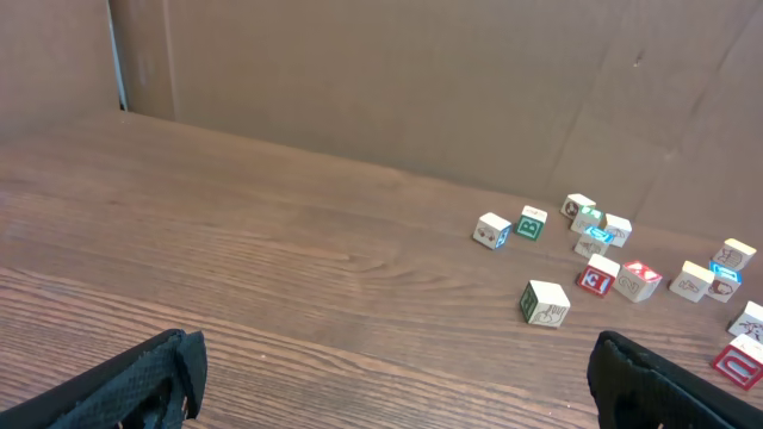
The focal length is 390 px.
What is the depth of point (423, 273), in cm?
39.5
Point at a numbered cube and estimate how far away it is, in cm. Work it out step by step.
Pixel: (639, 279)
Edges: (620, 270), (652, 292)
Apparent span = √((652 − 620)² + (292 − 270)²) = 39 px
True span ≈ 3.9 cm
Depth = focal length × true span ÷ apparent span = 390 × 3.9 ÷ 39 = 39.0 cm
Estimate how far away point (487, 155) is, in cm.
60.1
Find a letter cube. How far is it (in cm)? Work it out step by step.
Pixel: (494, 227)
Edges: (478, 224), (507, 238)
Apparent span = √((507 − 478)² + (238 − 224)²) = 32 px
True span ≈ 3.8 cm
Depth = focal length × true span ÷ apparent span = 390 × 3.8 ÷ 32 = 46.3 cm
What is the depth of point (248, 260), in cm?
37.0
